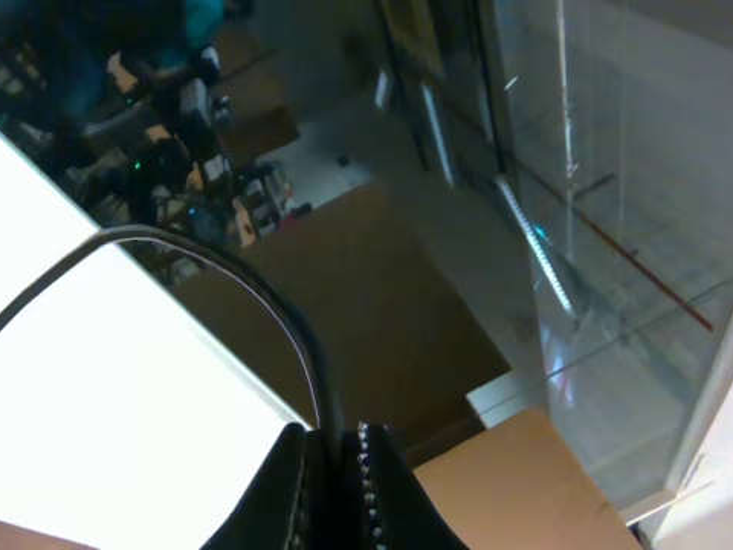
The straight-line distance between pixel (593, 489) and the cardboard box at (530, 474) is 10.4 centimetres.
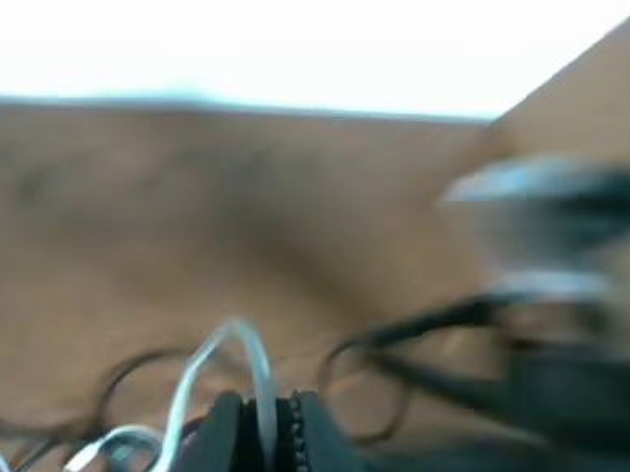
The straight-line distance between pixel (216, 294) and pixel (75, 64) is 25.3 centimetres.
